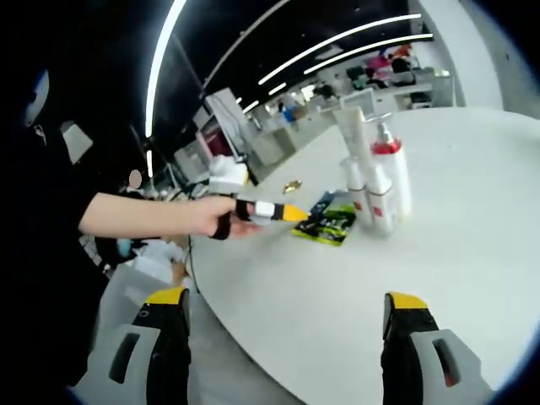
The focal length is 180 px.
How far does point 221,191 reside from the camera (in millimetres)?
295

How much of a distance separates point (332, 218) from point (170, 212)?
0.288m

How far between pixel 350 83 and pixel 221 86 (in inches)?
127.09

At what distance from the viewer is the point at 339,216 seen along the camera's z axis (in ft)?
1.077

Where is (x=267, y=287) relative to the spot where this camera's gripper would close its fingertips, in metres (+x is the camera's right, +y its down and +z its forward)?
(-0.033, 0.072, 0.150)

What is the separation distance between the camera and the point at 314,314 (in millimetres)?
200

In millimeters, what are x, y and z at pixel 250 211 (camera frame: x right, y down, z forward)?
(-53, 1, 305)

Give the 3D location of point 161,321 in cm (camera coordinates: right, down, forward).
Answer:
(-5.8, 5.4, 6.0)

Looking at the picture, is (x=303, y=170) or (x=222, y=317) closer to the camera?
(x=222, y=317)

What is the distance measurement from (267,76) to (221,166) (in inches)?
185.29

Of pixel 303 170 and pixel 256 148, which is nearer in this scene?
pixel 303 170

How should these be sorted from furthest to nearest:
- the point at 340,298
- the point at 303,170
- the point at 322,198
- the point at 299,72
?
the point at 299,72
the point at 303,170
the point at 322,198
the point at 340,298

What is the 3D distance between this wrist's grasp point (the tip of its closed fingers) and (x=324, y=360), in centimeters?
11.7

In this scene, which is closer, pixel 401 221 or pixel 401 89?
pixel 401 221

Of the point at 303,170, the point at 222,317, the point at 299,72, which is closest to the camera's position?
the point at 222,317

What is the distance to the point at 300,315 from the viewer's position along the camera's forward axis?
0.679ft

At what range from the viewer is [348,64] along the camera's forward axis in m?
2.768

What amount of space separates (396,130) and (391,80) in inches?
121.10

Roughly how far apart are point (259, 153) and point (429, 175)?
376.7cm

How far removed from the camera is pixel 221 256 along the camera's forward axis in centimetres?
43.2

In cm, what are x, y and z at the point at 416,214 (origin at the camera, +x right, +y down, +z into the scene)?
(22.2, 0.7, 23.1)

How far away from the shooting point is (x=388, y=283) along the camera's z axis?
0.180 m

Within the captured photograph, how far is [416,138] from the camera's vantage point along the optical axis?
1.361 feet

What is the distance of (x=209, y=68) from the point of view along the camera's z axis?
9.001ft

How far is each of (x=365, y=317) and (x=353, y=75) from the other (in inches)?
172.29

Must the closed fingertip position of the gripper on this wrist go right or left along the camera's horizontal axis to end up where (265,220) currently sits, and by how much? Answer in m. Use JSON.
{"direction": "left", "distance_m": 0.039}

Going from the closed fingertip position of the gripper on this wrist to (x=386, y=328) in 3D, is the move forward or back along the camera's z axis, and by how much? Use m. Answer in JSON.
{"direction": "back", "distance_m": 0.060}
